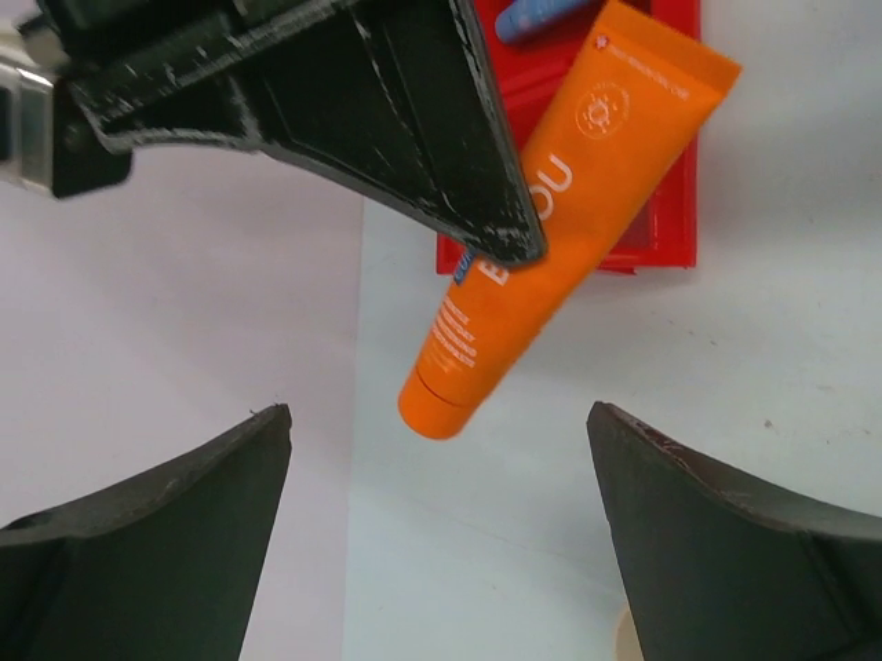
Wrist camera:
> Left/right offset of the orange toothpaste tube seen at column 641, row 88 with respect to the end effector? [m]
right 0.047 meters
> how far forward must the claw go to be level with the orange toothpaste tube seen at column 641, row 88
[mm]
approx. 41 millimeters
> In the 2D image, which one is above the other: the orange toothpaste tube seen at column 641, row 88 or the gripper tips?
the orange toothpaste tube seen at column 641, row 88
